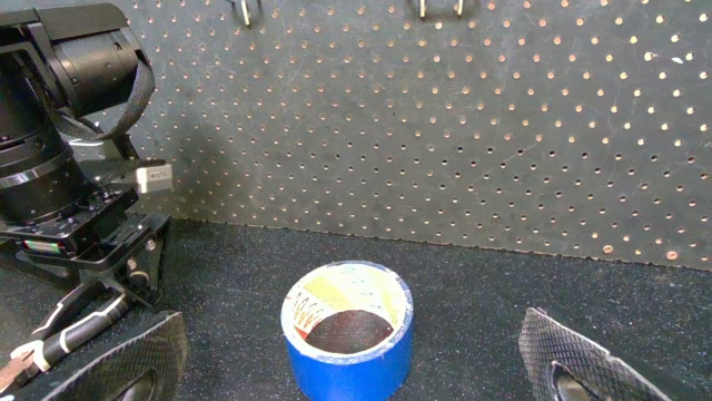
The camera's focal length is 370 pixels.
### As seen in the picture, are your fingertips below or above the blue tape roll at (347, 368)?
above

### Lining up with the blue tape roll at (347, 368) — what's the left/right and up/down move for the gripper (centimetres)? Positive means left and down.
(0.5, 10.9)

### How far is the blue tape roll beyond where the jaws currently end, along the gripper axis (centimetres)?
6.7

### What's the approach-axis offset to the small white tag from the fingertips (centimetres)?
22.9

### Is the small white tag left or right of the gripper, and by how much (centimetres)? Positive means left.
18.8

